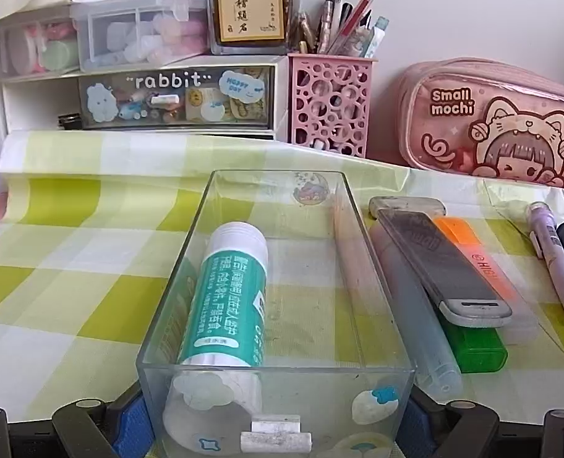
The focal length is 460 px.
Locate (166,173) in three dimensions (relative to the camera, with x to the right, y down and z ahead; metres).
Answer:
(-0.077, -0.038, 0.303)

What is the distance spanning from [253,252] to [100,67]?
0.200 m

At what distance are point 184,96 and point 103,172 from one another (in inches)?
2.99

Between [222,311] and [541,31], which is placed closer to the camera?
[222,311]

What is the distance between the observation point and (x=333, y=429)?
116 millimetres

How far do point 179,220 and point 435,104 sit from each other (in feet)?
0.734

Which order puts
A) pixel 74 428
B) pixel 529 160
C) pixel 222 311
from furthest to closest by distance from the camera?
pixel 529 160 → pixel 222 311 → pixel 74 428

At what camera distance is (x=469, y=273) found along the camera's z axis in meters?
0.202

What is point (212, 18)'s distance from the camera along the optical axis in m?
0.368

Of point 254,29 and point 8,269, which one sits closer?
point 8,269

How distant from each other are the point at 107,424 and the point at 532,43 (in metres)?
0.489

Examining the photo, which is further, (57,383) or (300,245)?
(300,245)

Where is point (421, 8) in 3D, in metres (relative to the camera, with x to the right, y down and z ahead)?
(0.134, -0.218, 0.402)

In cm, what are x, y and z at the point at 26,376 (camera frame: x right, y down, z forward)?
(-10.2, 5.6, 15.8)

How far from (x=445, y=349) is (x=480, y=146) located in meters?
0.255

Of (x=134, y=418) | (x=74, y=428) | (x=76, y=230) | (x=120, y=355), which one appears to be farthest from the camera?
(x=76, y=230)

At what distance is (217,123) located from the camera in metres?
0.315

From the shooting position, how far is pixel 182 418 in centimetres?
11.5

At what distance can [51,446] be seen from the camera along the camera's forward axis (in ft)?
0.275

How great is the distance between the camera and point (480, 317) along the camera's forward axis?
169mm

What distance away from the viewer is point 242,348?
13.7 centimetres

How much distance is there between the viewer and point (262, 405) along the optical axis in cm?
11.3

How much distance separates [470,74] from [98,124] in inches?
11.55
